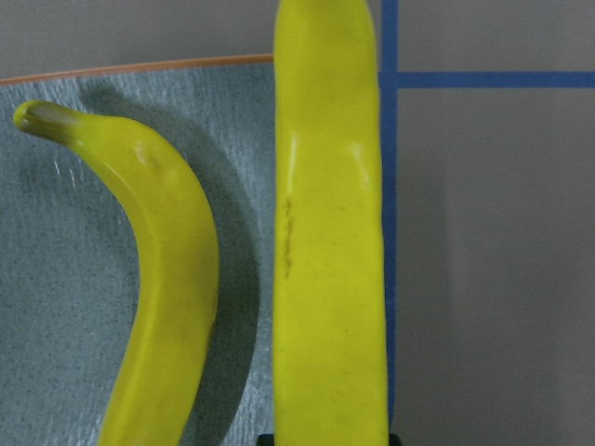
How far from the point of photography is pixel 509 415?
0.261 meters

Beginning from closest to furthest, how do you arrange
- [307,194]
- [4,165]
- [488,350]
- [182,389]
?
[307,194] < [182,389] < [4,165] < [488,350]

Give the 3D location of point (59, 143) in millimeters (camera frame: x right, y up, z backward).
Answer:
(-118, 40, -214)

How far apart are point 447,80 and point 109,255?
0.742 ft

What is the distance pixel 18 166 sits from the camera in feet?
0.762

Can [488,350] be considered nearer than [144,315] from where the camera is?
No

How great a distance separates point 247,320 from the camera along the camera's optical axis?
0.770 feet

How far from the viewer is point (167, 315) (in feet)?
0.676

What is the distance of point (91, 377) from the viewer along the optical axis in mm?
233

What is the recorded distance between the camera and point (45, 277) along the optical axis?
0.234 meters

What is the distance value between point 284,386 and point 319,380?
1.1 centimetres

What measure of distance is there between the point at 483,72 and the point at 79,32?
0.868 feet

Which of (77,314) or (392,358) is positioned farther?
(392,358)

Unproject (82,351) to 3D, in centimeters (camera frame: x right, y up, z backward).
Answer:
(-11.7, -6.9, -23.5)

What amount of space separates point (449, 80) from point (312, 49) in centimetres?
15.7

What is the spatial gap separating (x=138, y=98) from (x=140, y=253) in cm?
8.3

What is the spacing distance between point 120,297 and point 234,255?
0.225 feet

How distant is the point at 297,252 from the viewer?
5.44 inches

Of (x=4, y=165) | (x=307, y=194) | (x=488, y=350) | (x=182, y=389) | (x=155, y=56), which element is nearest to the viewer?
(x=307, y=194)

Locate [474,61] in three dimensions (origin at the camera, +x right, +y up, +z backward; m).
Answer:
(0.109, 0.101, -0.267)

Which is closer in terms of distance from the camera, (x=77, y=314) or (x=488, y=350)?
(x=77, y=314)

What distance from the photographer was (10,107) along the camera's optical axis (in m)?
0.228

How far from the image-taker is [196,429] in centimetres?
22.9
